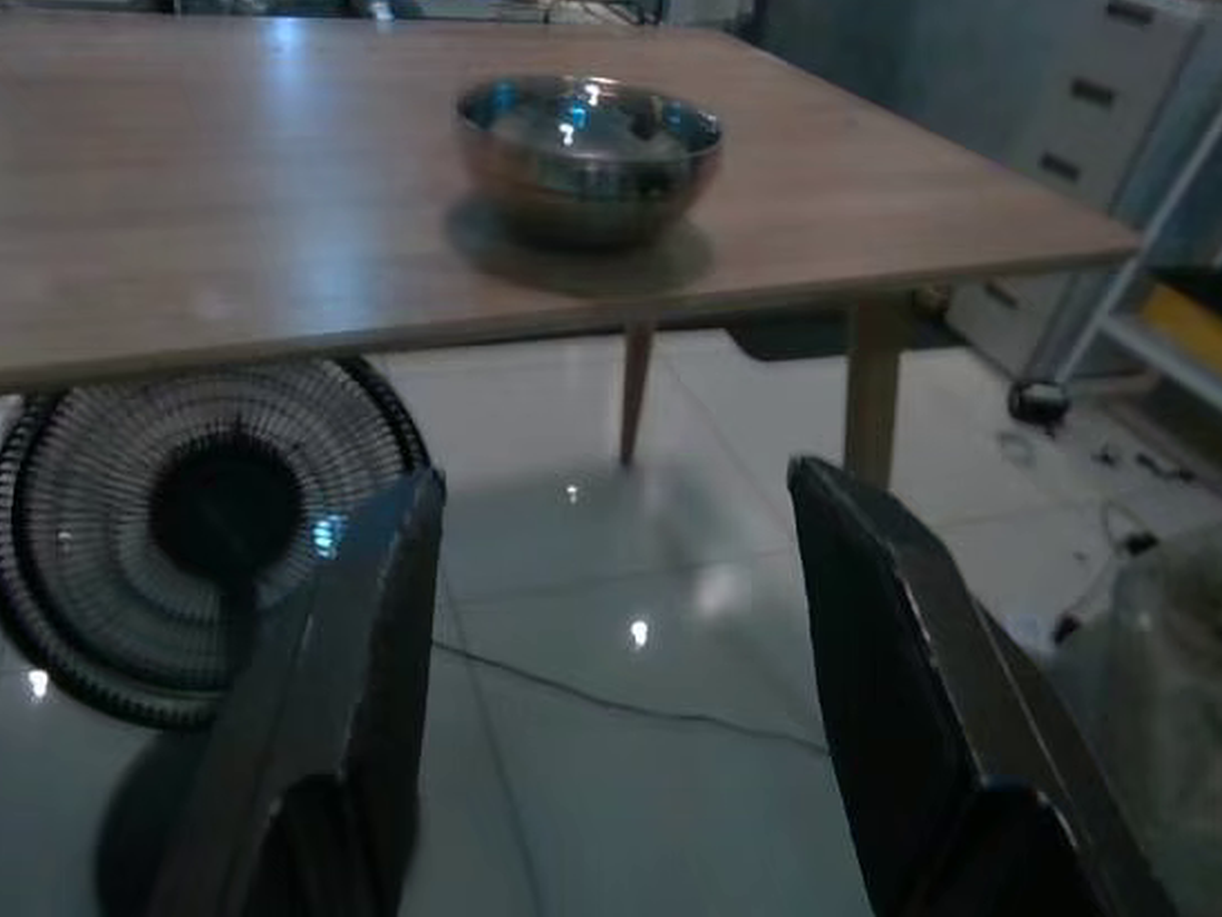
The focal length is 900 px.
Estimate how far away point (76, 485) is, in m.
0.693
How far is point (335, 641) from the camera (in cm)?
7.5
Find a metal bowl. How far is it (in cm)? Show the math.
Location: (585, 159)
Edges: (467, 161), (716, 161)
Size in pixels = 716 - 467 = 249 px
Real size ≈ 14.4 cm
Depth = focal length * real size / size in pixels = 900 * 14.4 / 249 = 52.0 cm
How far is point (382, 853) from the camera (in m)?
0.069
